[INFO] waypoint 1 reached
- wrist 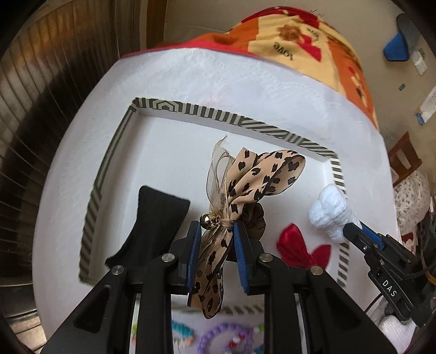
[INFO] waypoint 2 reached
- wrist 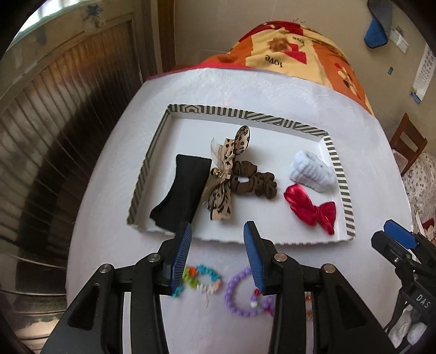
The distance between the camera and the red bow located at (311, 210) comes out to 217 mm.
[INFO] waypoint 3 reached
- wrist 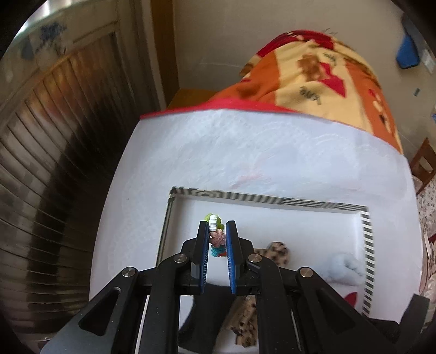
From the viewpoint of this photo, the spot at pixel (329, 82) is 258 mm away.
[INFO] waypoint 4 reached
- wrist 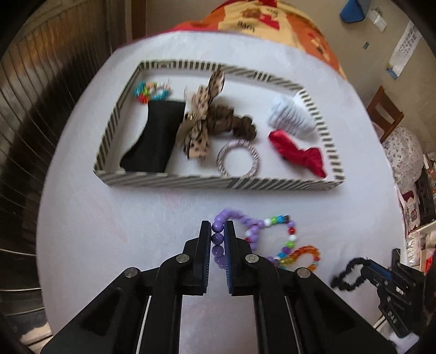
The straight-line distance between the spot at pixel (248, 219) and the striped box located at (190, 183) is 76 mm.
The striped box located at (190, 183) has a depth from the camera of 169 mm.
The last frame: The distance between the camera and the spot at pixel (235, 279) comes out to 68 mm.
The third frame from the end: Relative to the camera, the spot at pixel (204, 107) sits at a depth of 282 mm.
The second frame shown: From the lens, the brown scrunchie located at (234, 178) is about 231 mm away.
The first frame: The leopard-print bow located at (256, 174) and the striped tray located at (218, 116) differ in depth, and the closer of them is the leopard-print bow.
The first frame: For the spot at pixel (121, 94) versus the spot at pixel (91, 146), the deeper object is the spot at pixel (121, 94).
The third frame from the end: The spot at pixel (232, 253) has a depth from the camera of 203 mm.
